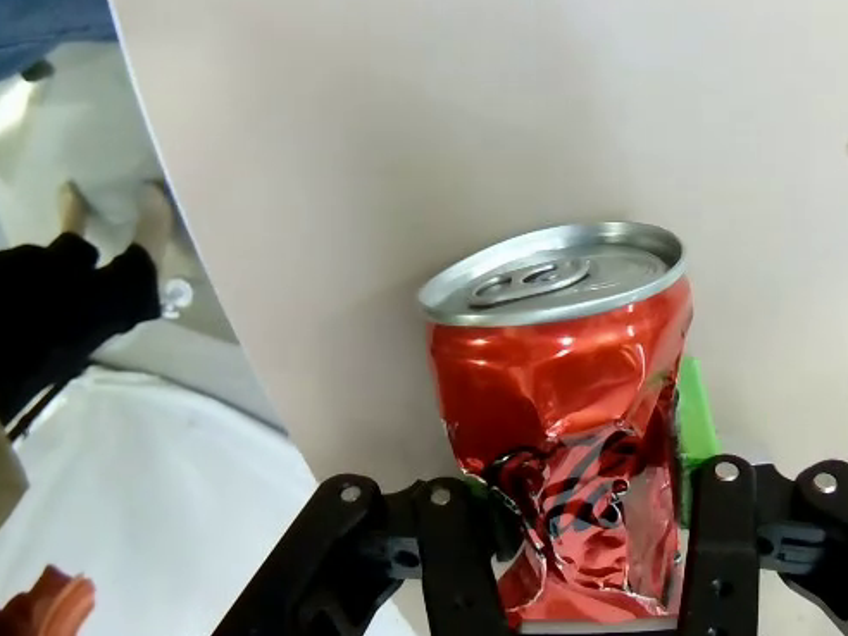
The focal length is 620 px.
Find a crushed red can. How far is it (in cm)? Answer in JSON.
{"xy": [561, 326], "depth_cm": 10.6}
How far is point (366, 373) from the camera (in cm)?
16.1
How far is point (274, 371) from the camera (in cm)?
16.1
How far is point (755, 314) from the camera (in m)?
0.156
